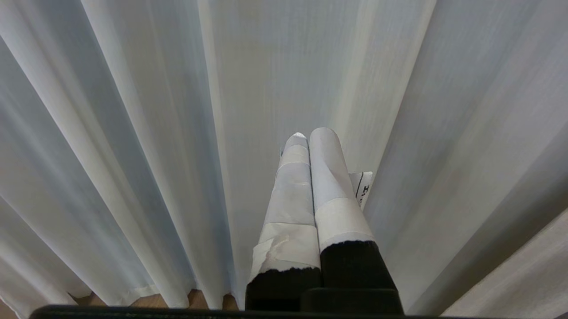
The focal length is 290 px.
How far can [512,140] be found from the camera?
1.376 ft

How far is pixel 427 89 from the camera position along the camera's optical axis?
39.3cm

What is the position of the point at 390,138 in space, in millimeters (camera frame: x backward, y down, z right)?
(-456, -36, 167)

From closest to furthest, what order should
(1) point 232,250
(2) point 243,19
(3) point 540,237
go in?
(2) point 243,19
(3) point 540,237
(1) point 232,250

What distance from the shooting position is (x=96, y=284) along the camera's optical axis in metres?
0.732

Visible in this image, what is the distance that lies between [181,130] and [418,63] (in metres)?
0.358

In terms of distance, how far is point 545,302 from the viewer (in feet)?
1.838

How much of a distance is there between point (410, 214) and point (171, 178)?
1.523ft

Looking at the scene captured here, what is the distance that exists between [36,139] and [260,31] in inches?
16.04

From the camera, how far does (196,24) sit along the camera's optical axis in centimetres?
35.1

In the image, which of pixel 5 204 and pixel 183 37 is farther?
pixel 5 204

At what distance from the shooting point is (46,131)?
44.3 cm

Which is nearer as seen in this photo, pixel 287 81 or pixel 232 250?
pixel 287 81

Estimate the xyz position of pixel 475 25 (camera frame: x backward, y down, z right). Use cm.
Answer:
(-33.6, -16.0, 22.5)

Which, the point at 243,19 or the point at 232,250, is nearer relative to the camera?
the point at 243,19

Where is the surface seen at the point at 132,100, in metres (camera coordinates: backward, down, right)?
(-0.401, -0.085, -0.217)

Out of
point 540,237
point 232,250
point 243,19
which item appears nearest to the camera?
point 243,19

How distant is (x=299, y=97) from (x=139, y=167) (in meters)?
0.320

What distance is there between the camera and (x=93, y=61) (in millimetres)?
381

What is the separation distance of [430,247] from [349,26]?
1.687 feet

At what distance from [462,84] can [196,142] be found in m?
0.407

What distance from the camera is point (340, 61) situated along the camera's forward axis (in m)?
0.369

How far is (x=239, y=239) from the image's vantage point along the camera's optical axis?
0.652 meters
